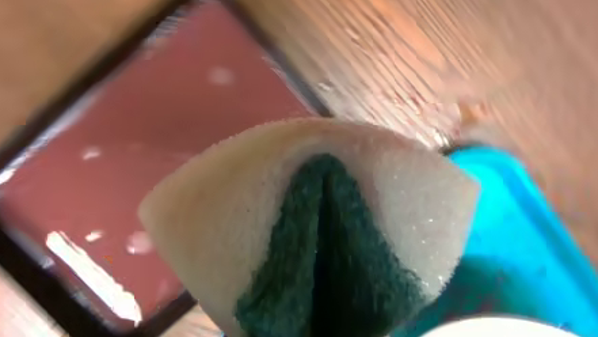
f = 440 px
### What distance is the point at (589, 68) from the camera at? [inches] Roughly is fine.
15 inches

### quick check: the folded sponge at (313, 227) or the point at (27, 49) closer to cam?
The folded sponge at (313, 227)

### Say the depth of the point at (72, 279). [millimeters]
369 millimeters

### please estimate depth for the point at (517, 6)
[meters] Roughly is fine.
0.36 meters

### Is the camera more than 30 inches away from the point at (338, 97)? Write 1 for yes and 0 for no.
0

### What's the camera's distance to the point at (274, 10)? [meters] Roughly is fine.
0.35 meters

